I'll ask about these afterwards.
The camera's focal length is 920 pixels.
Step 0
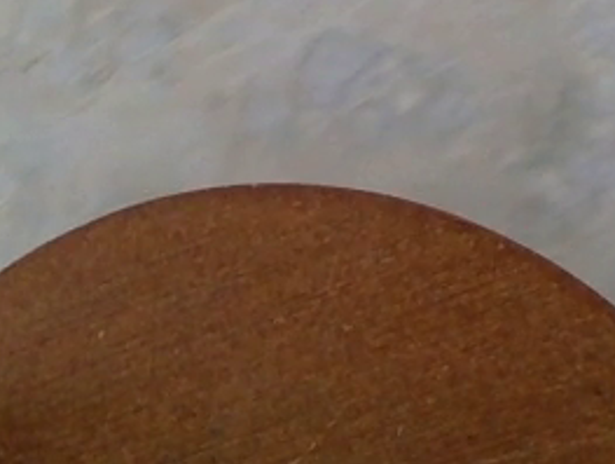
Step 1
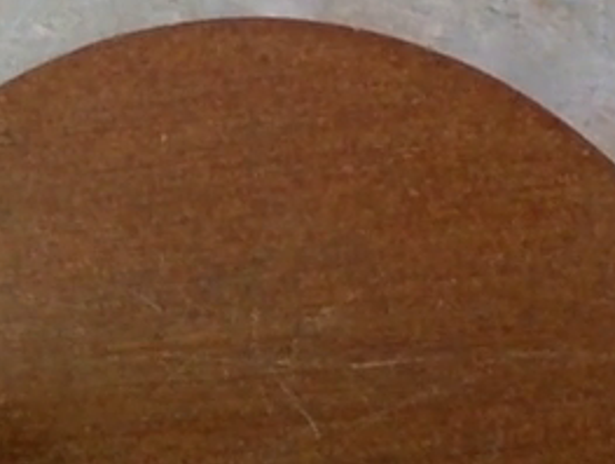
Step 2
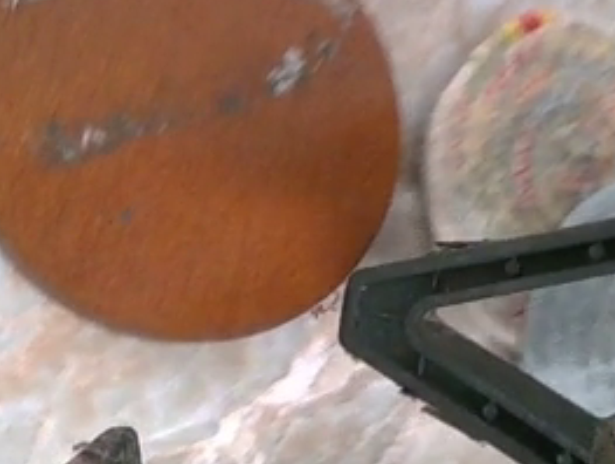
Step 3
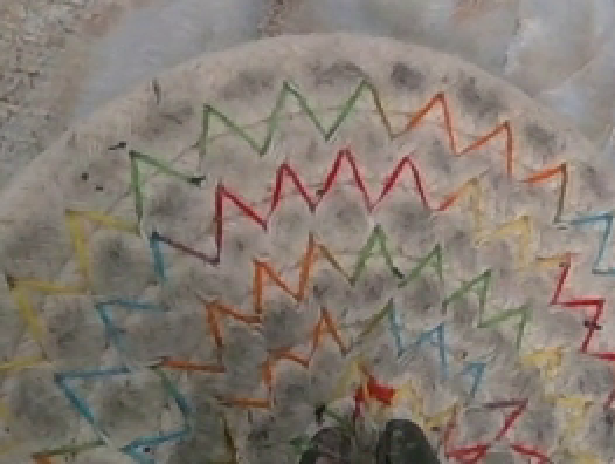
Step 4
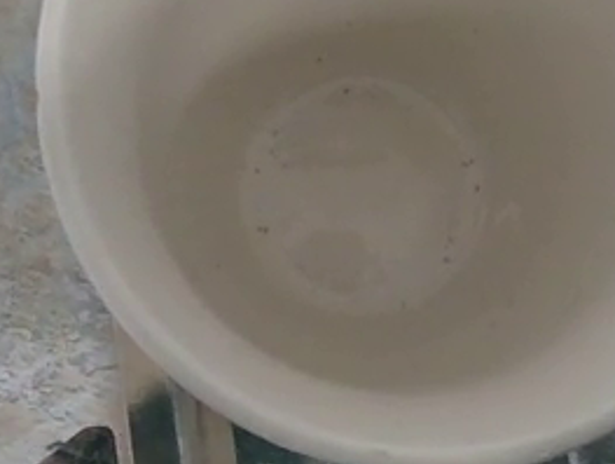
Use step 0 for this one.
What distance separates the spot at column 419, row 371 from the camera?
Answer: Roughly 0.090 m
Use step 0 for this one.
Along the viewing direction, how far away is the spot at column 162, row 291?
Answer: Roughly 0.095 m
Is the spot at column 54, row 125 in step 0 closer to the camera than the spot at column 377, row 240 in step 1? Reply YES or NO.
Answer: NO
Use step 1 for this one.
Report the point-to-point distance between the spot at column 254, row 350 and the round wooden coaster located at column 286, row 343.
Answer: Roughly 0.004 m
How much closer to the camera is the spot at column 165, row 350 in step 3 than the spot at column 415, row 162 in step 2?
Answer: 0.158 m
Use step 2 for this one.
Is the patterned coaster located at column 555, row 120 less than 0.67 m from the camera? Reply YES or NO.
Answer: YES
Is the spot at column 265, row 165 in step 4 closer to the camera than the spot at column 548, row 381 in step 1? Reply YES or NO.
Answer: NO
